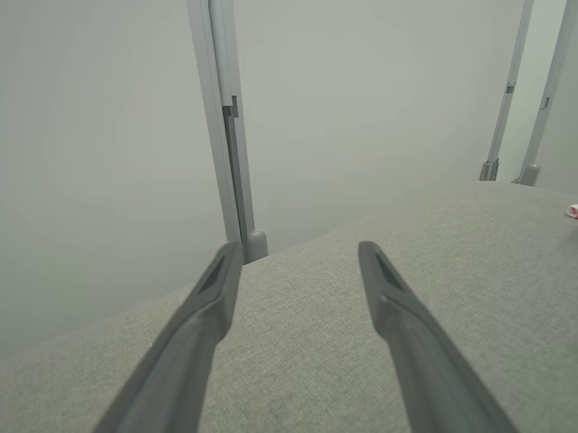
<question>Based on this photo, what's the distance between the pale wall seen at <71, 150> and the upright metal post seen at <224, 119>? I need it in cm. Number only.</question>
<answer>22</answer>
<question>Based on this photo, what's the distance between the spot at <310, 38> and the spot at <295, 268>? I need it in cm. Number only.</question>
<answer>46</answer>
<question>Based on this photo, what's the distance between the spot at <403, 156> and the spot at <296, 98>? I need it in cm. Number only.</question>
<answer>38</answer>
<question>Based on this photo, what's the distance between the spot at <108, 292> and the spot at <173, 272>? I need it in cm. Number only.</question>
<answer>10</answer>
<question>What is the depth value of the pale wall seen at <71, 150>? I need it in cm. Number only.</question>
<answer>39</answer>
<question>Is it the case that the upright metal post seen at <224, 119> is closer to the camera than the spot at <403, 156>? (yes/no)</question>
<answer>Yes.</answer>
